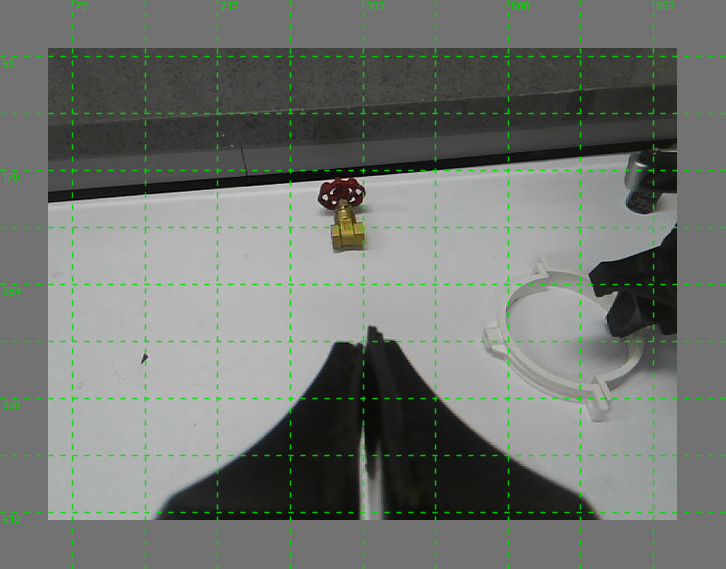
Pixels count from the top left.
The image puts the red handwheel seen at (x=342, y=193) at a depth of 518 millimetres.
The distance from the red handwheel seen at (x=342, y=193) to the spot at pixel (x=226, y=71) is 207 millimetres.
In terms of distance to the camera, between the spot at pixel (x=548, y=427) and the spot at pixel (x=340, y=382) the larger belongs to the spot at pixel (x=548, y=427).
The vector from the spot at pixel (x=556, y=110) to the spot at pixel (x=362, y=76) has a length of 225 millimetres.
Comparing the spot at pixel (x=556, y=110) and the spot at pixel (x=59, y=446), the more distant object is the spot at pixel (x=556, y=110).
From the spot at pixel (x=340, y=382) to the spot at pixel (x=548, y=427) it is 324 millimetres.
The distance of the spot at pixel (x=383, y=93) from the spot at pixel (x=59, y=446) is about 441 millimetres.
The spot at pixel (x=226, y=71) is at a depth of 565 millimetres.
